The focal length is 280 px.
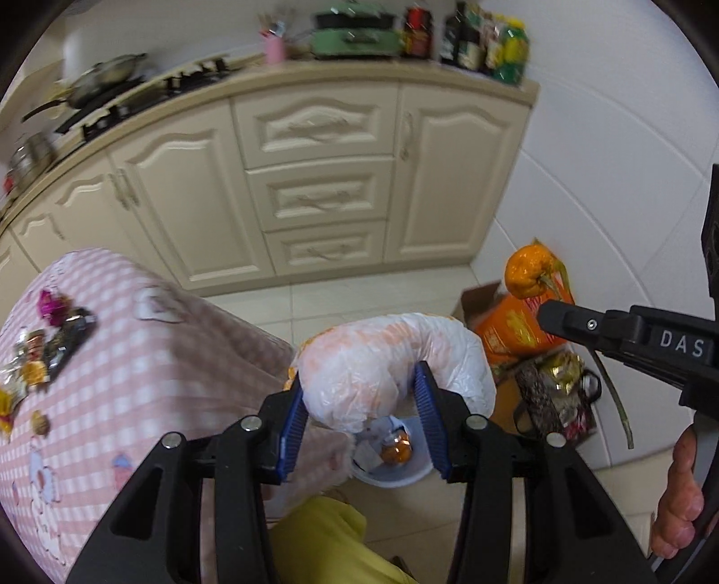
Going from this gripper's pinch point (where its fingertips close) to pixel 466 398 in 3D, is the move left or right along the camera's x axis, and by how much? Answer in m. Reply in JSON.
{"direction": "right", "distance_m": 0.053}

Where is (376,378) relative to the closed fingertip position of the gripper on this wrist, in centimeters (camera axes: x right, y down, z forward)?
(0.6, -0.6, -3.2)

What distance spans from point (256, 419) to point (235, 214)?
809 mm

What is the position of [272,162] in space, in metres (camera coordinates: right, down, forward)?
(-0.233, -0.362, 0.634)

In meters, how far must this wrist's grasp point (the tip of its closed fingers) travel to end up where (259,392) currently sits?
0.203

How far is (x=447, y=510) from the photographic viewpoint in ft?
2.059

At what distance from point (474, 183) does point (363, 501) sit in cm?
103.9

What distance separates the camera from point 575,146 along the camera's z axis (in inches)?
18.01

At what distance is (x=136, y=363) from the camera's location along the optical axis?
5.84 inches

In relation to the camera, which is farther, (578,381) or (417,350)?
(578,381)

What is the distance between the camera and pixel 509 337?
2.404ft

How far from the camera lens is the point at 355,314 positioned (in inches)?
40.16

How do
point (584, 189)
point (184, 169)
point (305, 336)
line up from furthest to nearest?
point (305, 336)
point (184, 169)
point (584, 189)

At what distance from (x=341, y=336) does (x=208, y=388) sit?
13.8cm

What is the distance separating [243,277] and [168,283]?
787 mm

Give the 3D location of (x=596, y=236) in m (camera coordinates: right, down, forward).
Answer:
(0.571, -0.155, 0.480)

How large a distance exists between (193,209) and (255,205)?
0.651 feet

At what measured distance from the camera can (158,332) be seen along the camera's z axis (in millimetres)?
169

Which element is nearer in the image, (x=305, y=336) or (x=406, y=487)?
(x=406, y=487)

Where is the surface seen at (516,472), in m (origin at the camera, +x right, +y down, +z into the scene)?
(0.046, 0.052, 0.062)

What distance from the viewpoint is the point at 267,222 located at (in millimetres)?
794

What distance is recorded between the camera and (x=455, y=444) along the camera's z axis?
0.227 ft

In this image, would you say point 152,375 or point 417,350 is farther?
point 152,375

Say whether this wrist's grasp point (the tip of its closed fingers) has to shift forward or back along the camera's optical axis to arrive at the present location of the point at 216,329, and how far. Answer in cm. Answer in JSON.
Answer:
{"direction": "forward", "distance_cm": 16.5}

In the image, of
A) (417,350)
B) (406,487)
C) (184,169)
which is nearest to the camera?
(417,350)

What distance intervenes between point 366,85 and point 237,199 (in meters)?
0.470

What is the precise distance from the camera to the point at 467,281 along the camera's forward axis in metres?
1.127
